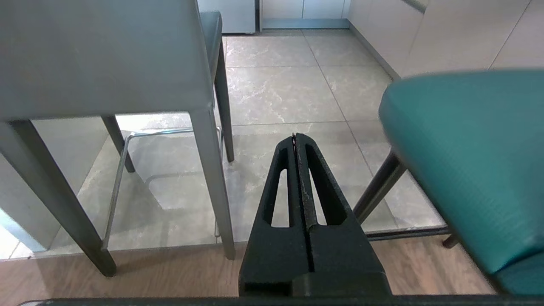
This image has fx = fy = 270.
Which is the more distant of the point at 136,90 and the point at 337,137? The point at 337,137.
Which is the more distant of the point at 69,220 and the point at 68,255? The point at 68,255.
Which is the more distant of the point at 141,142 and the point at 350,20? The point at 350,20.
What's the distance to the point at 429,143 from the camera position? 0.325 metres.
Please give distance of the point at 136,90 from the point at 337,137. 0.965 metres.
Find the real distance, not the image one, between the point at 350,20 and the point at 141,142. 1.763 metres.
